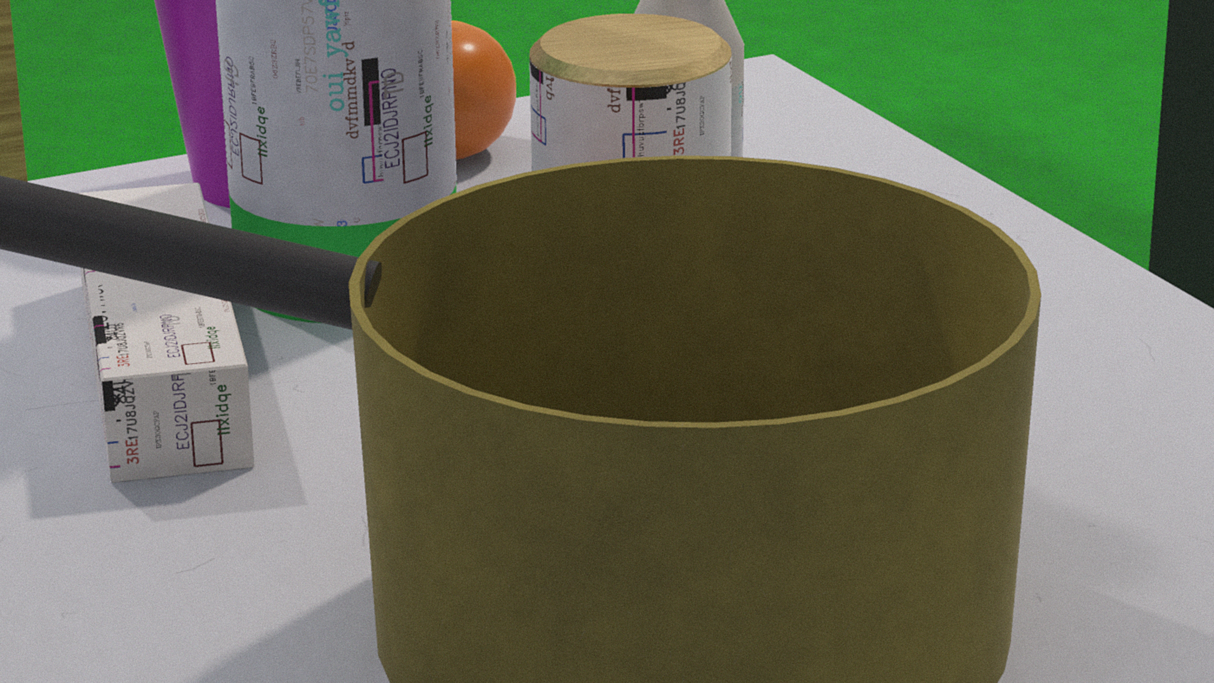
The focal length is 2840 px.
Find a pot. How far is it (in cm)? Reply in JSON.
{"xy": [660, 336], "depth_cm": 93.7}
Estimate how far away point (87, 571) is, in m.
0.905
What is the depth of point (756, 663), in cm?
76.7
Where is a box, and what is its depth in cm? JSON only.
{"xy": [166, 365], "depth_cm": 95.4}
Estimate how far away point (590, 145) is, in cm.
102.0
